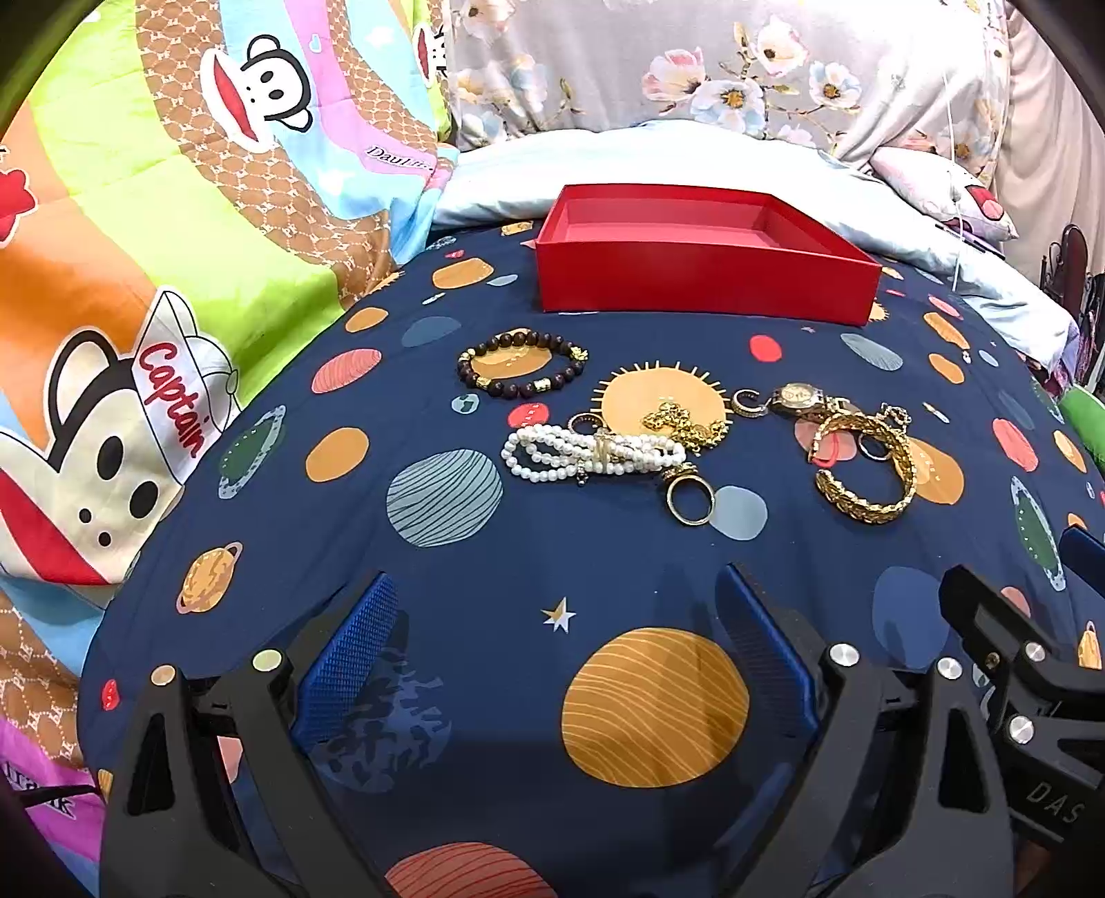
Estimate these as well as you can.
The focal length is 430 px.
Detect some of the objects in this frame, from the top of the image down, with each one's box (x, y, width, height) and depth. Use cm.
red box: [535, 184, 346, 141]; 23.2 cm
dark brown bead bracelet: [457, 329, 131, 70]; 22.3 cm
gold chain necklace: [642, 401, 87, 54]; 17.6 cm
gold bracelet: [808, 403, 109, 121]; 17.2 cm
white bead bracelet: [501, 425, 185, 58]; 16.6 cm

